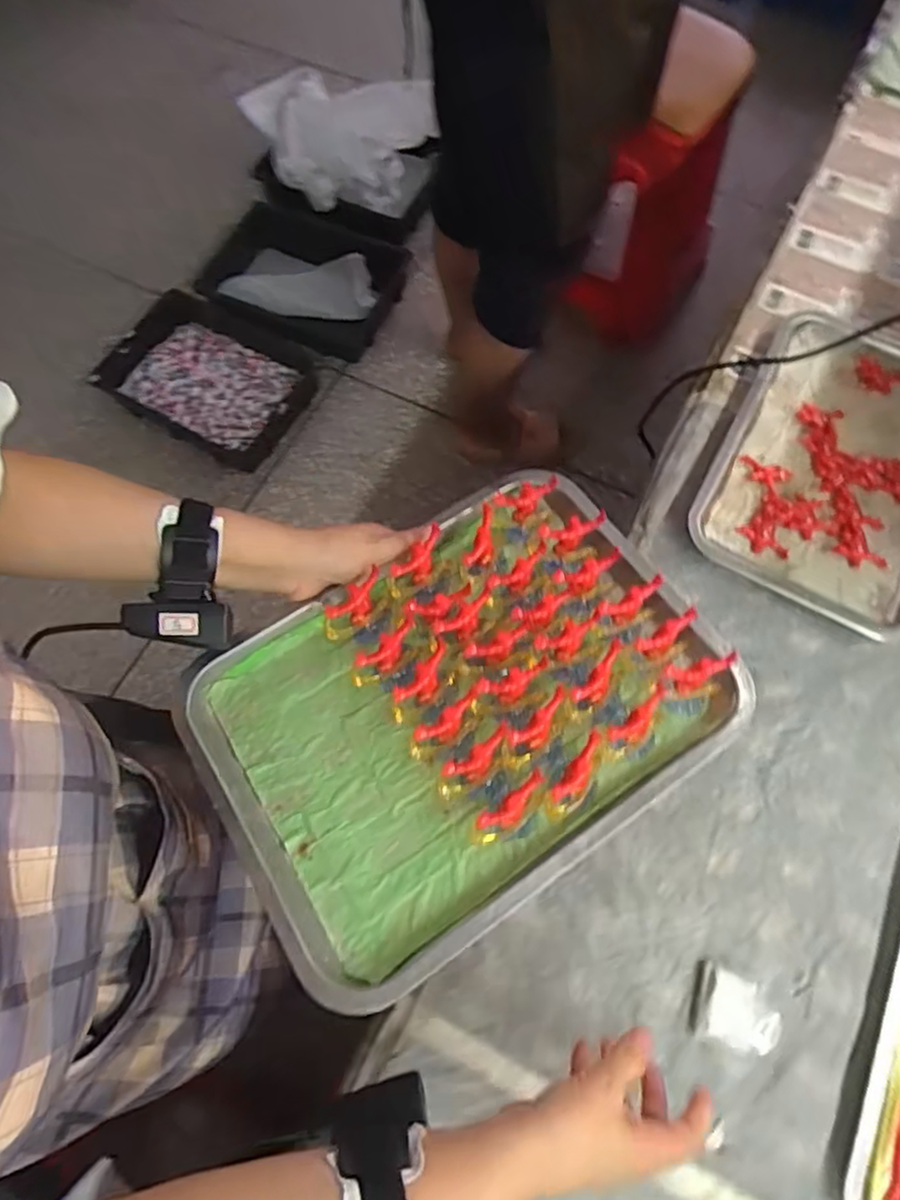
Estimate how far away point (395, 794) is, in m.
0.437
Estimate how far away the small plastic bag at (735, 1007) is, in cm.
46.9
